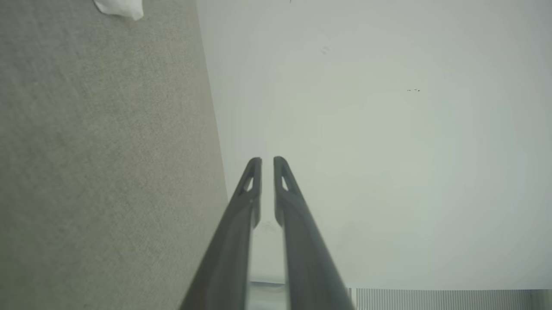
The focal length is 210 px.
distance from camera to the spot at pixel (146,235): 20 centimetres
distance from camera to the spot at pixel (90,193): 14 centimetres
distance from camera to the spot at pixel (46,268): 11 centimetres
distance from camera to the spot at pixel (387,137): 65 centimetres
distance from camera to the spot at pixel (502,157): 63 centimetres
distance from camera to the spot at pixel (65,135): 12 centimetres
